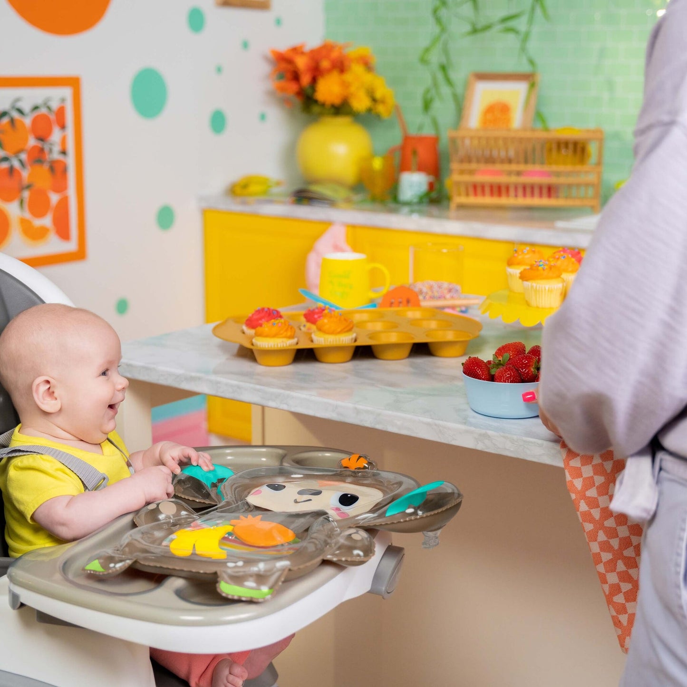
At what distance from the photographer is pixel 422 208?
10.5 ft

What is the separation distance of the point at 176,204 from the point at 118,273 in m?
0.36

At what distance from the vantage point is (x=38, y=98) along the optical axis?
2.64m

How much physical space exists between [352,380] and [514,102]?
213 cm

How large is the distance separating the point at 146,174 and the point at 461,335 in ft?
5.79

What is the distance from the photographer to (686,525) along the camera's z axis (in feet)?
2.70

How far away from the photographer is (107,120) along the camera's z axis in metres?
2.86

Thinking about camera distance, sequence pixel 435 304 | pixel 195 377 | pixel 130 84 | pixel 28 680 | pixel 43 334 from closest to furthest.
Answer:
pixel 28 680 → pixel 43 334 → pixel 195 377 → pixel 435 304 → pixel 130 84

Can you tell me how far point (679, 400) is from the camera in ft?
2.69

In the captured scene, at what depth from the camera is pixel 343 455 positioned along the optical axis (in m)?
1.25

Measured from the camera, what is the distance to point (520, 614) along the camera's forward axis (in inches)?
61.7

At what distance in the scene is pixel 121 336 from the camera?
303 cm

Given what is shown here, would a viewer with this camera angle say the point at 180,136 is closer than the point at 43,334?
No

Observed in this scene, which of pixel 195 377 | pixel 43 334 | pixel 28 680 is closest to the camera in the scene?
pixel 28 680

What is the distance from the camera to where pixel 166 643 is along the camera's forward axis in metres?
0.83

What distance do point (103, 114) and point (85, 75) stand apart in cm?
13

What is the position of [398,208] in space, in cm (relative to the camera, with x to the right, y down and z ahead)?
(19, -46, 313)

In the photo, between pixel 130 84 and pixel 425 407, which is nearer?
pixel 425 407

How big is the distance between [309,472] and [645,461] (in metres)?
0.45

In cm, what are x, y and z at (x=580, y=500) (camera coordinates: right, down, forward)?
(28, 19, 109)

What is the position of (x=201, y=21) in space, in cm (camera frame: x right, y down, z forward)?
(-49, -111, 314)

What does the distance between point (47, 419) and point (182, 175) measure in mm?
2101

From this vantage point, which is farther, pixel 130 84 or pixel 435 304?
pixel 130 84
